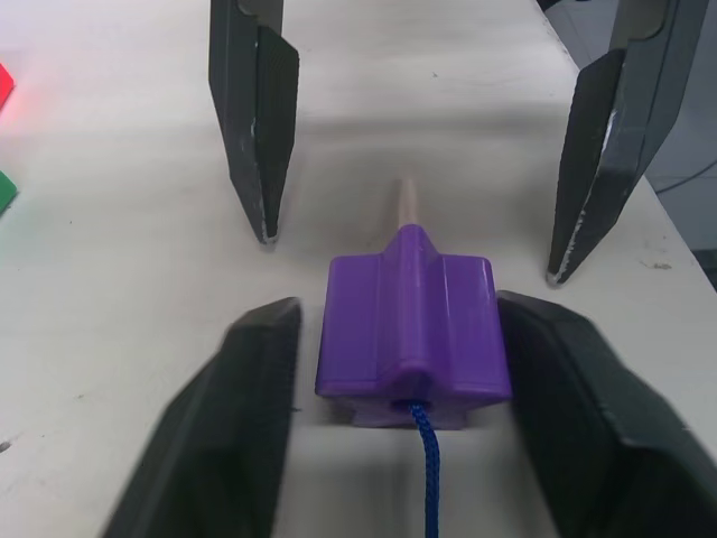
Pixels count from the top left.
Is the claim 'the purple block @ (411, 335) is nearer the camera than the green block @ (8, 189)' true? yes
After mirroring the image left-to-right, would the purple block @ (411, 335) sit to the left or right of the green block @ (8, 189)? left
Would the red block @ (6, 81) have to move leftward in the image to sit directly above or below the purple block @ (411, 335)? no
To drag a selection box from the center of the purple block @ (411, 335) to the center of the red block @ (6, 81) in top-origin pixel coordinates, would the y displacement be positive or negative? negative
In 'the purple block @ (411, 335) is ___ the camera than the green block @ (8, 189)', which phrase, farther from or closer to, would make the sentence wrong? farther from
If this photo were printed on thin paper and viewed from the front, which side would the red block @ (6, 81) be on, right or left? left
